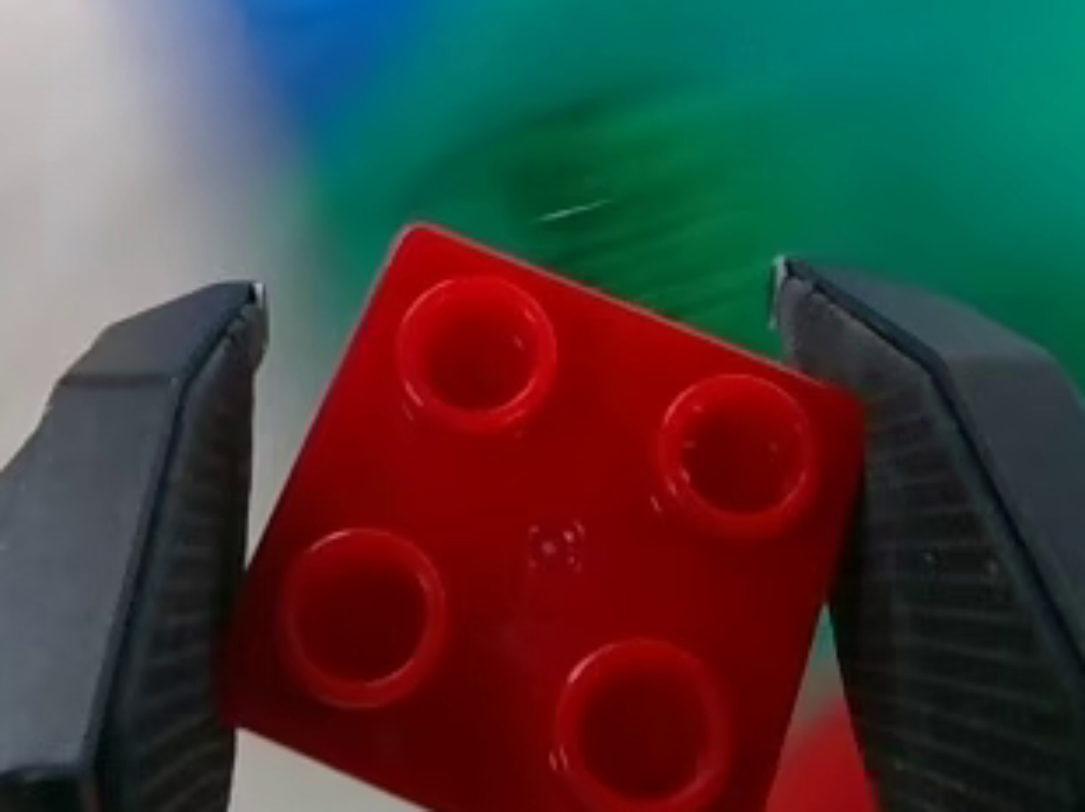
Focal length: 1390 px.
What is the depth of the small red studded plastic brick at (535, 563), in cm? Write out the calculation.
Physical size ≈ 3.2 cm
Edge pixels: (295, 464), (803, 673)
Size in pixels = √((803 − 295)² + (673 − 464)²) = 549 px
Depth = focal length × physical size / size in pixels = 1390 × 3.2 / 549 = 8.1 cm
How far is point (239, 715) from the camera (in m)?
0.080
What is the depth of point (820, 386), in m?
0.083
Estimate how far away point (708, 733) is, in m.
0.077
